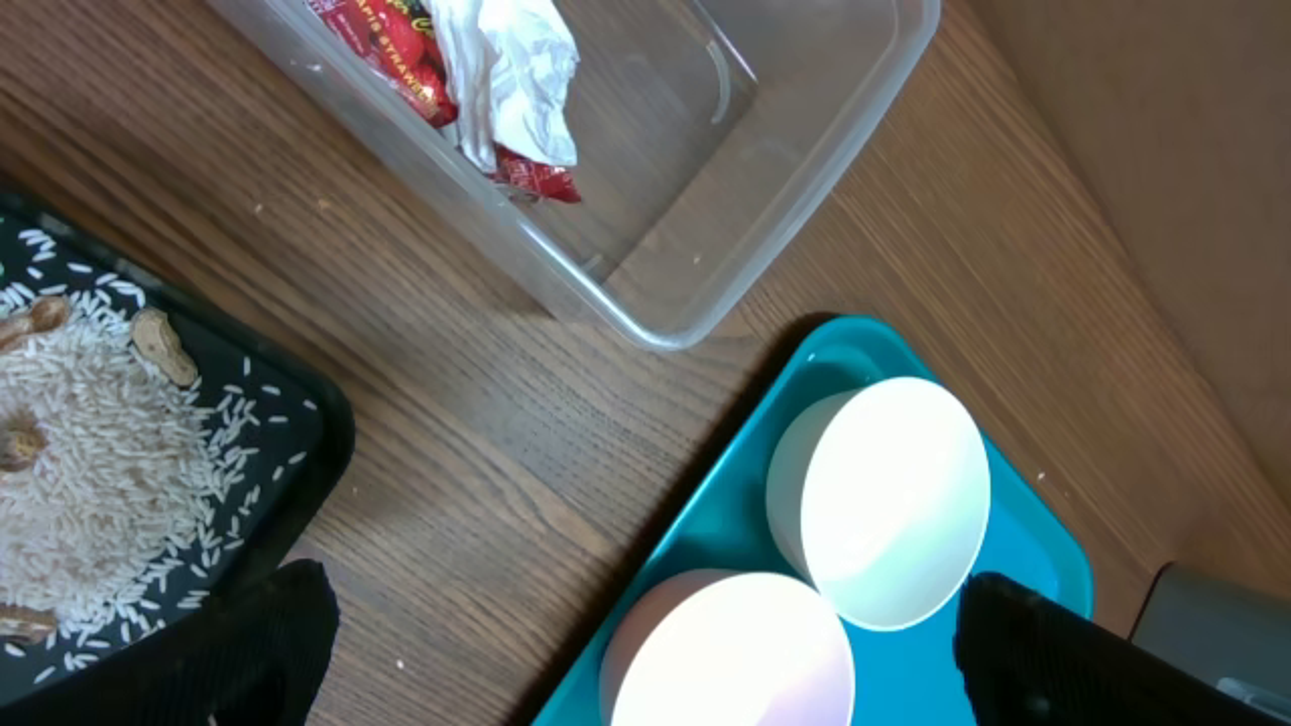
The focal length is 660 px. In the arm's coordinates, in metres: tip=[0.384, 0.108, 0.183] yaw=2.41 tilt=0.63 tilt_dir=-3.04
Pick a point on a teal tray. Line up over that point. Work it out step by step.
Teal tray: at (854, 353)
Where the gripper would land: (440, 442)
Offset right in the picture ≈ 0.210 m
Offset up in the picture ≈ 0.040 m
Picture right, in the arm's axes = (cos(yaw), sin(yaw)) = (cos(2.41), sin(2.41)) = (-0.744, 0.668)
Picture up, in the arm's axes = (-sin(yaw), cos(yaw)) = (-0.668, -0.744)
Move = offset right × picture right + offset up × picture up = 0.210 × (-0.744, 0.668) + 0.040 × (-0.668, -0.744) = (-0.183, 0.111) m
Goal = tip + move = (0.384, 0.108) + (-0.183, 0.111) = (0.201, 0.219) m
Length of the move = √((-0.183)² + 0.111²) = 0.214 m
Already lined up (within 0.02 m)? 0.214 ≥ 0.02, so no
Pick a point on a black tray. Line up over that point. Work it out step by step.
Black tray: at (315, 432)
Where the gripper would land: (440, 442)
Offset right in the picture ≈ -0.046 m
Offset up in the picture ≈ 0.006 m
Picture right, in the arm's axes = (cos(yaw), sin(yaw)) = (cos(2.41), sin(2.41)) = (-0.744, 0.668)
Picture up, in the arm's axes = (-sin(yaw), cos(yaw)) = (-0.668, -0.744)
Move = offset right × picture right + offset up × picture up = -0.046 × (-0.744, 0.668) + 0.006 × (-0.668, -0.744) = (0.030, -0.035) m
Goal = tip + move = (0.384, 0.108) + (0.030, -0.035) = (0.414, 0.073) m
Length of the move = √(0.030² + (-0.035)²) = 0.046 m
Already lined up (within 0.02 m)? 0.046 ≥ 0.02, so no
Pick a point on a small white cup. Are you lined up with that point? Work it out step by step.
Small white cup: at (880, 472)
Where the gripper would land: (440, 442)
Offset right in the picture ≈ 0.220 m
Offset up in the picture ≈ -0.023 m
Picture right, in the arm's axes = (cos(yaw), sin(yaw)) = (cos(2.41), sin(2.41)) = (-0.744, 0.668)
Picture up, in the arm's axes = (-sin(yaw), cos(yaw)) = (-0.668, -0.744)
Move = offset right × picture right + offset up × picture up = 0.220 × (-0.744, 0.668) + (-0.023) × (-0.668, -0.744) = (-0.148, 0.164) m
Goal = tip + move = (0.384, 0.108) + (-0.148, 0.164) = (0.236, 0.272) m
Length of the move = √((-0.148)² + 0.164²) = 0.221 m
Lined up (within 0.02 m)? 0.221 ≥ 0.02, so no
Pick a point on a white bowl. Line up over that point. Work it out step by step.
White bowl: at (729, 654)
Where the gripper would land: (440, 442)
Offset right in the picture ≈ 0.125 m
Offset up in the picture ≈ -0.100 m
Picture right, in the arm's axes = (cos(yaw), sin(yaw)) = (cos(2.41), sin(2.41)) = (-0.744, 0.668)
Picture up, in the arm's axes = (-sin(yaw), cos(yaw)) = (-0.668, -0.744)
Move = offset right × picture right + offset up × picture up = 0.125 × (-0.744, 0.668) + (-0.100) × (-0.668, -0.744) = (-0.026, 0.158) m
Goal = tip + move = (0.384, 0.108) + (-0.026, 0.158) = (0.358, 0.266) m
Length of the move = √((-0.026)² + 0.158²) = 0.160 m
Already lined up (within 0.02 m)? 0.160 ≥ 0.02, so no
